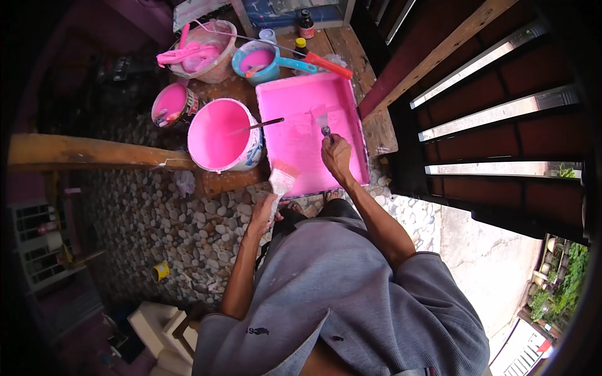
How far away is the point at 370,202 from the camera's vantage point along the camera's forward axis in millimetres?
381

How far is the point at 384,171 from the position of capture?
1.289m

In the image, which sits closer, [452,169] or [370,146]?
[370,146]

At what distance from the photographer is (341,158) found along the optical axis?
16.29 inches

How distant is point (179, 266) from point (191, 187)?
4.473ft

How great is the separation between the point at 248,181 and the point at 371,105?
0.426 m

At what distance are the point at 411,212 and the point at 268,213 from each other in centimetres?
130.9

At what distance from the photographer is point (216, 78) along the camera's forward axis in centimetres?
53.1

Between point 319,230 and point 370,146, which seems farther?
point 370,146

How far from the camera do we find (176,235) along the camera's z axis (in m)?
1.392

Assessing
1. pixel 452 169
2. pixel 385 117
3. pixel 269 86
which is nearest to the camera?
pixel 269 86

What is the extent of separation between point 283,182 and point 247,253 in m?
0.210

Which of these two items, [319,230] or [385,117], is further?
[385,117]

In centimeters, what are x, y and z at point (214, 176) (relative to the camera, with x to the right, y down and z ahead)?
(-29.8, -5.5, 60.4)

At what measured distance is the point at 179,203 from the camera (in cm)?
139.1

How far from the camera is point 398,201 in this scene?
4.336ft

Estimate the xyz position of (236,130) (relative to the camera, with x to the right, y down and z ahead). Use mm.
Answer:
(-189, -179, 512)

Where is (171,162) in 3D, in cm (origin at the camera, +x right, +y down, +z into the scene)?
(-35.0, -8.2, 42.6)

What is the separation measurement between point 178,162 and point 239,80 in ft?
1.177

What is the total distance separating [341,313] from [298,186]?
39.6 centimetres

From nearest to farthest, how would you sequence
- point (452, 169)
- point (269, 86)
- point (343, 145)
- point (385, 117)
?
1. point (343, 145)
2. point (269, 86)
3. point (385, 117)
4. point (452, 169)

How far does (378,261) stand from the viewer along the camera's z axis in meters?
0.317

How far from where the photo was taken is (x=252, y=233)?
1.380 feet
